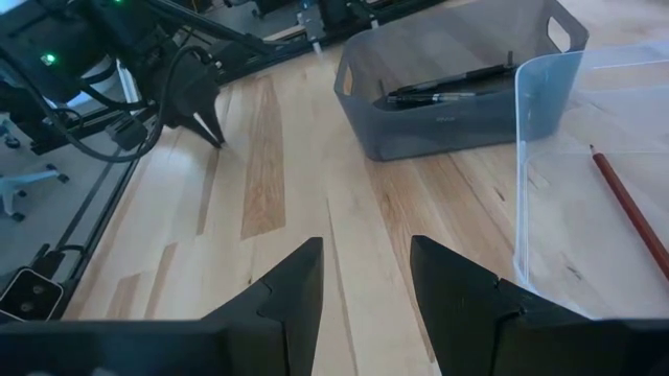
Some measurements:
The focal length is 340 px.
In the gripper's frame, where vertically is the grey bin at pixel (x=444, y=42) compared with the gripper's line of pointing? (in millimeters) 78 up
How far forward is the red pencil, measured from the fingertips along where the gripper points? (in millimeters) 90
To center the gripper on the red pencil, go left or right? right
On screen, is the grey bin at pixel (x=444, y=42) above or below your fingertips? above
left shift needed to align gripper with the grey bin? no
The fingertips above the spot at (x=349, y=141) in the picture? no
